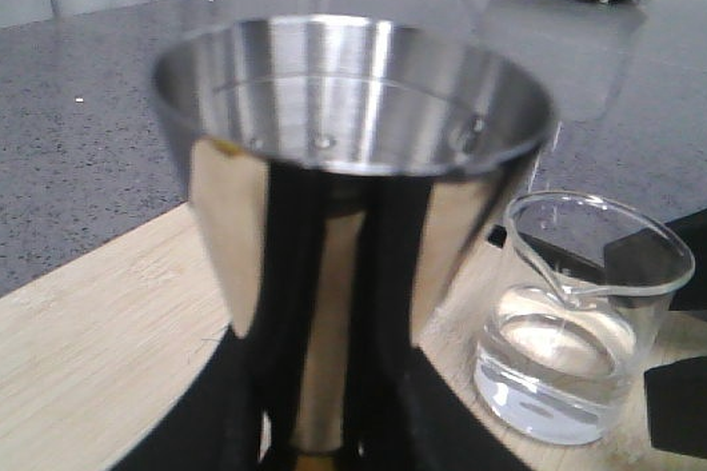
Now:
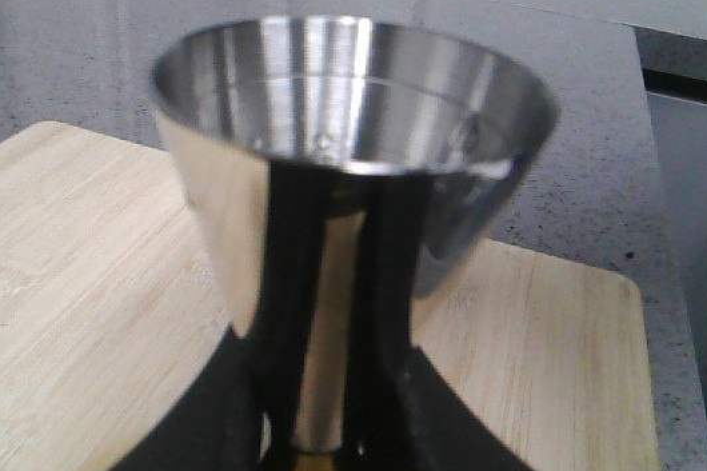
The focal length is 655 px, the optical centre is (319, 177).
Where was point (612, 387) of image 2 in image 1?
out of view
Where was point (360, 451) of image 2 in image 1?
on the gripper
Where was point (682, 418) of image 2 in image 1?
out of view
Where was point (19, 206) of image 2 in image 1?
hidden
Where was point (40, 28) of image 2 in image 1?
hidden
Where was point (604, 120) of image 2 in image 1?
out of view
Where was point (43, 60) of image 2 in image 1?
hidden
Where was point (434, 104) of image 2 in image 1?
moved
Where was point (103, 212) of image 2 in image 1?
hidden
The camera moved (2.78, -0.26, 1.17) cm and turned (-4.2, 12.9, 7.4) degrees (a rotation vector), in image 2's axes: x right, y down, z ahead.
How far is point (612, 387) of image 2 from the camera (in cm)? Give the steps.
In image 1: out of view, so can't triangulate
Depth by eye ≈ 21.0 cm
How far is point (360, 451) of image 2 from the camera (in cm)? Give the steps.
In image 1: it moves with the camera, so can't triangulate
Depth by eye ≈ 7.4 cm
